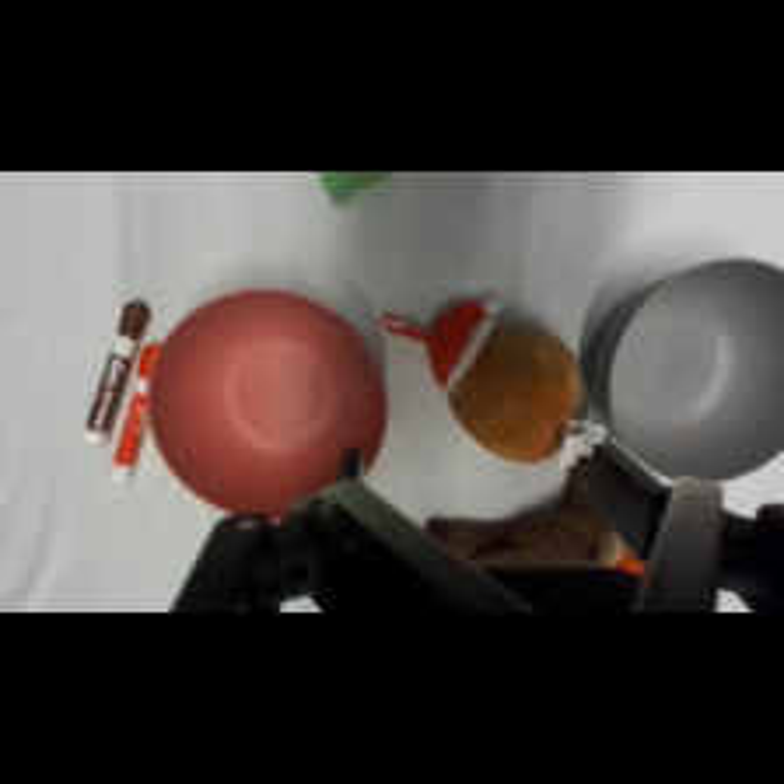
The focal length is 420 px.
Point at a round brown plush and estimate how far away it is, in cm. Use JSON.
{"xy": [519, 397], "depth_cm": 30.7}
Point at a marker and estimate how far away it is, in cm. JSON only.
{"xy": [124, 470], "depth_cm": 36.2}
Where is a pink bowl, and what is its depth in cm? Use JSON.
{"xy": [257, 397], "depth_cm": 36.5}
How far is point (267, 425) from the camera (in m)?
0.372
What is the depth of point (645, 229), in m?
0.361
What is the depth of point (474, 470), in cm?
39.7
